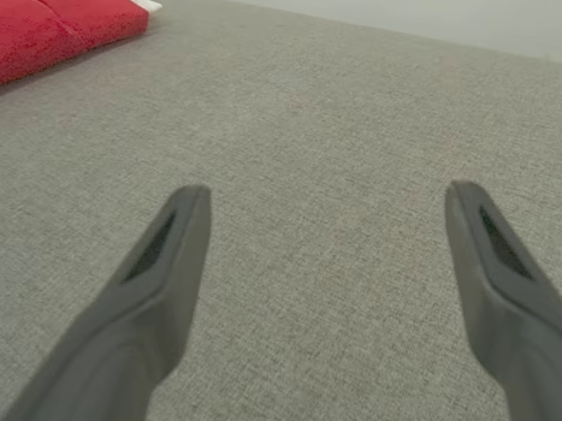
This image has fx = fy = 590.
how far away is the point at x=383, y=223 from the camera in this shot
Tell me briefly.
In this image, the depth of the point at x=383, y=223 is roughly 23.7 cm.
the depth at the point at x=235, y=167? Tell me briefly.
In camera coordinates, the point at x=235, y=167 has a depth of 28.0 cm.
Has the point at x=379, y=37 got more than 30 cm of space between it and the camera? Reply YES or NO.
YES
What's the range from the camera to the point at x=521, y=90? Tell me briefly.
The point at x=521, y=90 sits 31.9 cm from the camera.
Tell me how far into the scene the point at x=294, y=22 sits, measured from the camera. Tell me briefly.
In this image, the depth of the point at x=294, y=22 is roughly 44.5 cm.
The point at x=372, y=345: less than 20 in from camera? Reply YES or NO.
YES
